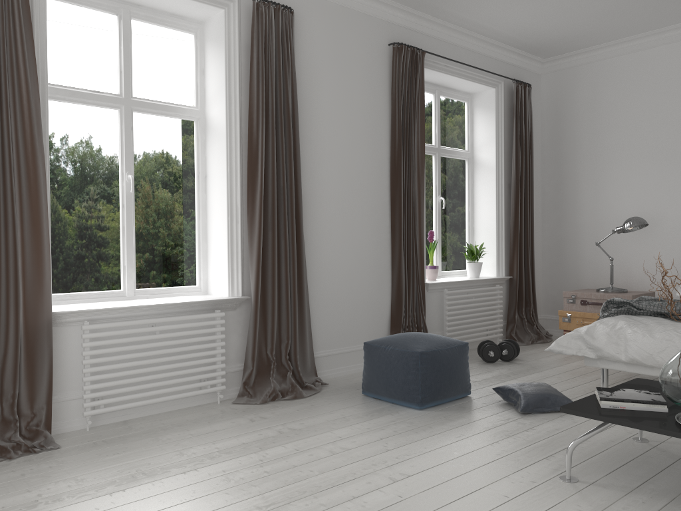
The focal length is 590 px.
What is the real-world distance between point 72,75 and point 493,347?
12.4ft

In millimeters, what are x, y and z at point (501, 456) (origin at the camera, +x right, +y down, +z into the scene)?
(772, 963, 2824)

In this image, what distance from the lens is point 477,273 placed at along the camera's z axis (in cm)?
593

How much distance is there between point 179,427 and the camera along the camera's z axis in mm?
3332

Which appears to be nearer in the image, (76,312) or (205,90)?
(76,312)

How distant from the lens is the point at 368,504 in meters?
2.32

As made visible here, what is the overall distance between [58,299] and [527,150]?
4.69 metres

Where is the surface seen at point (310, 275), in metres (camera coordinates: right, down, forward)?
(-0.22, 0.15, 4.43)

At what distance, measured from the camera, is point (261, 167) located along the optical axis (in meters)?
3.95

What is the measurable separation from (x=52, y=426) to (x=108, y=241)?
1.17 metres

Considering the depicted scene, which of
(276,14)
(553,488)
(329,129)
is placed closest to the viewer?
(553,488)

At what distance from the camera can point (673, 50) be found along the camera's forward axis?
18.2 ft

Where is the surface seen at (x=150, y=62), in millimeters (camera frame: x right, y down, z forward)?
(-1275, -1298, 3961)

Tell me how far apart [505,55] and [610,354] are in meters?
3.58

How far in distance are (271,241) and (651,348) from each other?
96.7 inches

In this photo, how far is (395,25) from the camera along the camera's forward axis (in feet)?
16.4

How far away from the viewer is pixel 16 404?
298 centimetres

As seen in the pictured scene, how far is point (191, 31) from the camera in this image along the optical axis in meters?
4.13

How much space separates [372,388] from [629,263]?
345cm

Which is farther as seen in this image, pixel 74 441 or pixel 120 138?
pixel 120 138

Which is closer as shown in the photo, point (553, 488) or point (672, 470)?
point (553, 488)

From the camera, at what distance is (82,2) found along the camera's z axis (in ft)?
12.0

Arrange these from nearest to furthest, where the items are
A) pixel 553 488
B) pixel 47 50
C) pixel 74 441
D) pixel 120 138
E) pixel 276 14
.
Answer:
pixel 553 488
pixel 74 441
pixel 47 50
pixel 120 138
pixel 276 14
